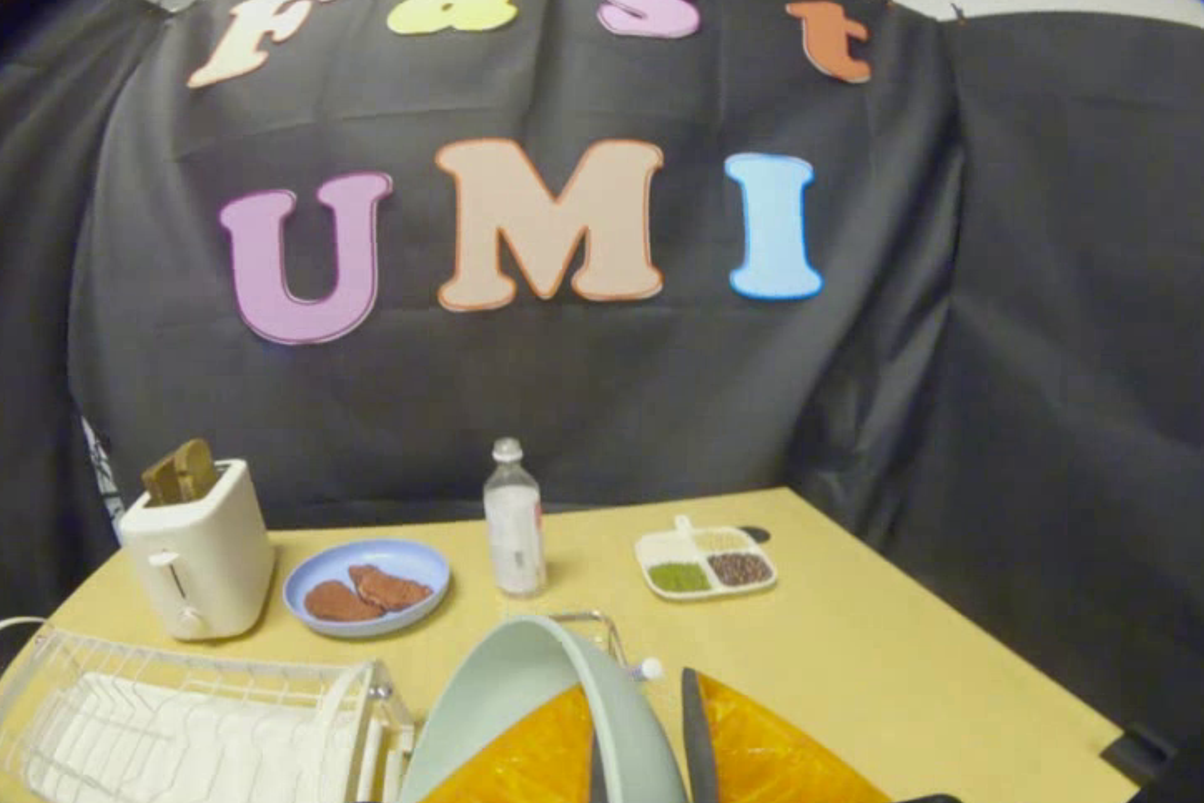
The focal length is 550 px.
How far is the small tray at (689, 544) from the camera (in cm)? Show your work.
Physical size ≈ 16.0 cm
Edge pixels: (639, 564), (761, 549)
Size in the image = √((761 - 639)² + (564 - 549)²) = 123 px
Depth = focal length · physical size / size in the image = 550 · 16.0 / 123 = 71.5 cm
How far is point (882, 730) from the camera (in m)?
0.399
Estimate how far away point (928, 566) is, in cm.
103.3
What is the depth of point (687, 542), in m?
0.704
